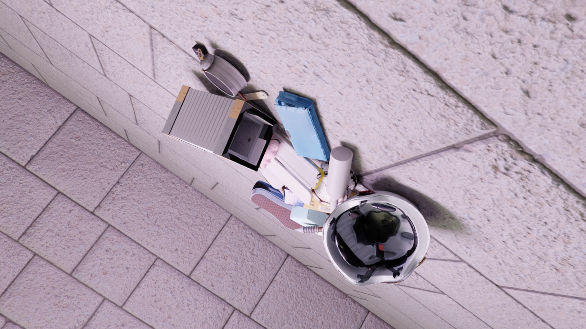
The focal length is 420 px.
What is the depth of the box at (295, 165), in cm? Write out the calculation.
Edges: (275, 131), (307, 204)
Real size across the view: about 21.9 cm
Size in the image = sqrt((307 - 275)^2 + (204 - 131)^2) = 80 px
Distance from the camera = focal length * real size / size in the image = 420 * 21.9 / 80 = 115.0 cm
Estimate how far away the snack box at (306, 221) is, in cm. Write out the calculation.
Edges: (289, 215), (324, 223)
Real size across the view: about 11.4 cm
Size in the image = sqrt((324 - 289)^2 + (223 - 215)^2) = 36 px
Distance from the camera = focal length * real size / size in the image = 420 * 11.4 / 36 = 133.0 cm
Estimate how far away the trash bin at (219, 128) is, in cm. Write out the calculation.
Edges: (173, 105), (268, 143)
Real size across the view: about 27.5 cm
Size in the image = sqrt((268 - 173)^2 + (143 - 105)^2) = 102 px
Distance from the camera = focal length * real size / size in the image = 420 * 27.5 / 102 = 113.2 cm
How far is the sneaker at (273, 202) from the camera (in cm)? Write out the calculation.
Edges: (252, 188), (301, 225)
Real size across the view: about 20.9 cm
Size in the image = sqrt((301 - 252)^2 + (225 - 188)^2) = 61 px
Distance from the camera = focal length * real size / size in the image = 420 * 20.9 / 61 = 143.9 cm
